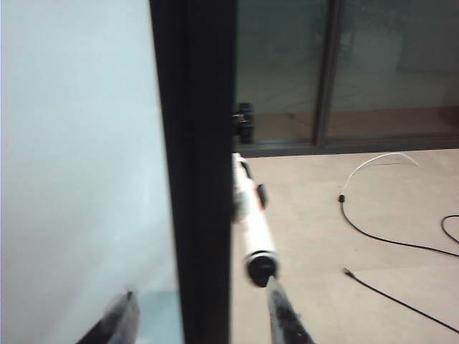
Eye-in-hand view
**Please estimate how far the pen located at (252, 223) lies ahead of the gripper tips along its pointing axis. Use cm.**
The pen located at (252, 223): 7.1 cm.

**Please estimate how far the black knob located at (244, 122) lies ahead of the gripper tips along its pointing axis. Use cm.**
The black knob located at (244, 122): 9.4 cm.

**to point at the black knob located at (244, 122) how must the gripper move in left right and up down
Use cm.**
Go 1.2 cm right and 1.6 cm up.

**The pen located at (252, 223), left or right of the fingertips, and how much in cm?**
1.8 cm right.

